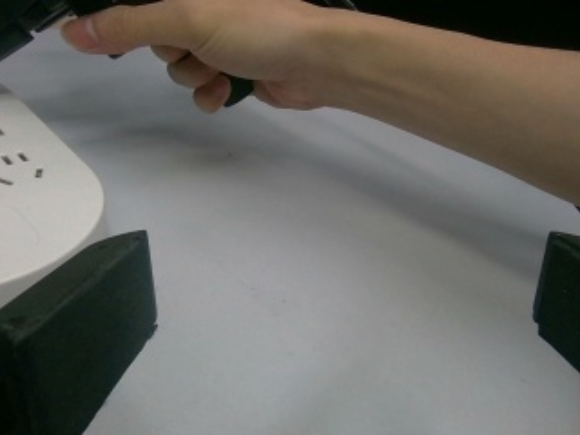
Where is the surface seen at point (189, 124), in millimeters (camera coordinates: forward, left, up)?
(312, 78, 73)

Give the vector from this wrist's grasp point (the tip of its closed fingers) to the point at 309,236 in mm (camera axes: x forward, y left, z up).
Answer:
(134, 3, -4)

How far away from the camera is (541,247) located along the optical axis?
12.27 inches

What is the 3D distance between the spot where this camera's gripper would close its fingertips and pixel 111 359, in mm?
64

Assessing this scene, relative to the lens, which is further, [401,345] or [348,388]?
[401,345]

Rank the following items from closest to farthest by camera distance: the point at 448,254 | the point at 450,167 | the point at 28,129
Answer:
1. the point at 28,129
2. the point at 448,254
3. the point at 450,167

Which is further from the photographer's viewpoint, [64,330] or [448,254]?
[448,254]

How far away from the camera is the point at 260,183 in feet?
0.907

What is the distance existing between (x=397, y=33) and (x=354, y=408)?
0.188m

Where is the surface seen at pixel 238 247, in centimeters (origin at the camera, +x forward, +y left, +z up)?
(22.4, 2.9, -1.7)

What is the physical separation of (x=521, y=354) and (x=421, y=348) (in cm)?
6.5

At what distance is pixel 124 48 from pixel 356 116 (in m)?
0.254

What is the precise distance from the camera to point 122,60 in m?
0.366

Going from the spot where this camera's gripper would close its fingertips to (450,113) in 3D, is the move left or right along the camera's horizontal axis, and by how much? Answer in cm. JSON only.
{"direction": "right", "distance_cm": 7.4}

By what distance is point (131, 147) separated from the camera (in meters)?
0.270

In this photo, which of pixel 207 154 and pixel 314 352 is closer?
pixel 314 352

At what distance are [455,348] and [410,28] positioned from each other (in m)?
0.176

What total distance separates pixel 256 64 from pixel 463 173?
0.254 metres

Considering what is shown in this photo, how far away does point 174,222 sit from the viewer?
227 millimetres

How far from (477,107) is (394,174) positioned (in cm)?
13.4

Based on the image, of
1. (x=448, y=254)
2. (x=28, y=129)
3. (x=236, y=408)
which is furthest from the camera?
(x=448, y=254)

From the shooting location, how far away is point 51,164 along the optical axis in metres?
0.191

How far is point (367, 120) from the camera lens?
41.1 cm

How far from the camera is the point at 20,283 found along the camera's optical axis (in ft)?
0.469

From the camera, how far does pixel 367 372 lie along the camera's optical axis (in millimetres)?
183

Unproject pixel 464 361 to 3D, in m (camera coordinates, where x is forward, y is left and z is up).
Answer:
(0.203, -0.093, -0.076)

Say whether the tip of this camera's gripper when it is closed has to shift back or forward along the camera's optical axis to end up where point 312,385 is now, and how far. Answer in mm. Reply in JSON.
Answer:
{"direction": "forward", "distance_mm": 59}
